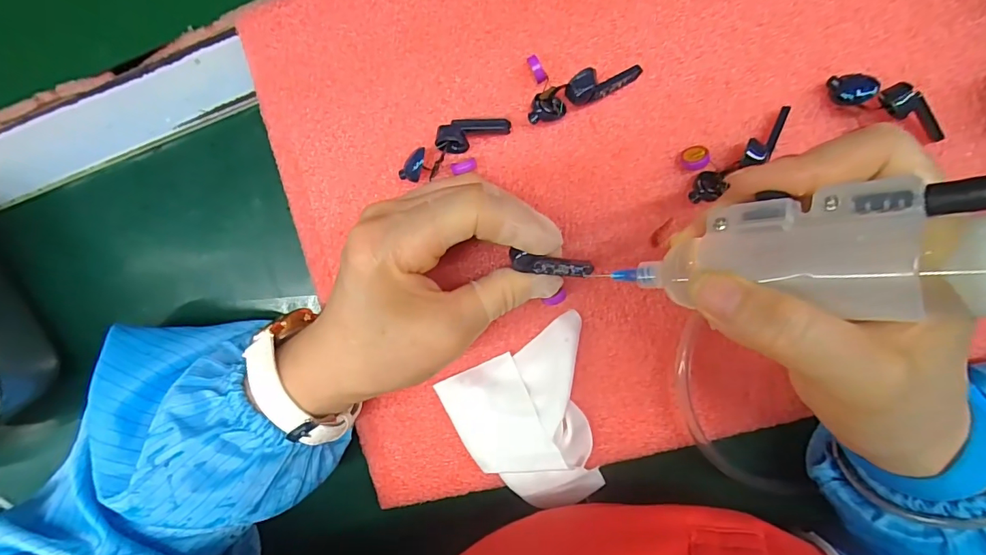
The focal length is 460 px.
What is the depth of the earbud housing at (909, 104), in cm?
20.0
